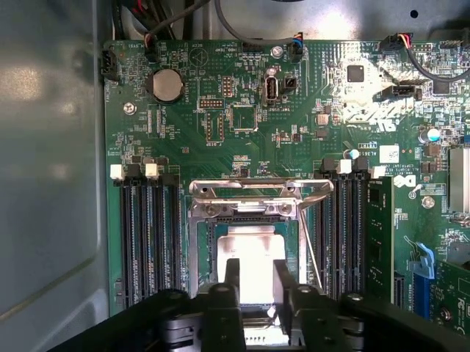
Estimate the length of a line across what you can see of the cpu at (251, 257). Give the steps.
True size: about 4.9 cm
Opposite edges: (251, 226), (251, 303)
Size in the image = 303 - 226 = 77 px
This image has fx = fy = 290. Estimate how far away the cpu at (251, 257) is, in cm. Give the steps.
Depth = focal length * true size / size in the image = 290 * 4.9 / 77 = 18.5 cm
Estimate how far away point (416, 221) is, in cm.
19.3
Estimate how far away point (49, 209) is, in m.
0.13
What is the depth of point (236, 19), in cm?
19.8
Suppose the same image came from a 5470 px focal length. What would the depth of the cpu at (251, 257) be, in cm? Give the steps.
Depth = focal length * true size / size in the image = 5470 * 4.9 / 77 = 348.1 cm
